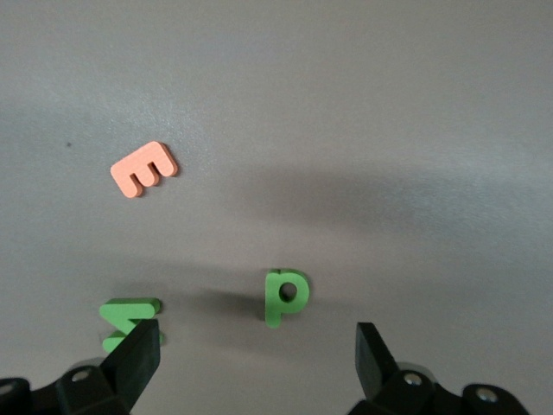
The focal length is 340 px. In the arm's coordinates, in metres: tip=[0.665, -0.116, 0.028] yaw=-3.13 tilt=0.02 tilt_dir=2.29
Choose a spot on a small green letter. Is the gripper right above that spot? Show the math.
Small green letter: pixel (277, 304)
Going straight down, the gripper lands at: (261, 310)
Gap right in the picture ≈ 0.010 m
Gap up in the picture ≈ 0.006 m
Picture right, in the arm's axes = (cos(yaw), sin(yaw)) = (cos(-3.13), sin(-3.13)) = (-1.000, -0.012)
Picture up, in the arm's axes = (-sin(yaw), cos(yaw)) = (0.012, -1.000)
Move = gap right · picture right + gap up · picture up = 0.010 · (-1.000, -0.012) + 0.006 · (0.012, -1.000) = (-0.010, -0.006) m
Target = tip + move = (0.665, -0.116) + (-0.010, -0.006) = (0.655, -0.122) m
Distance to move = √((-0.010)² + (-0.006)²) = 0.012 m
Lined up (within 0.02 m)? 0.012 < 0.02, so yes
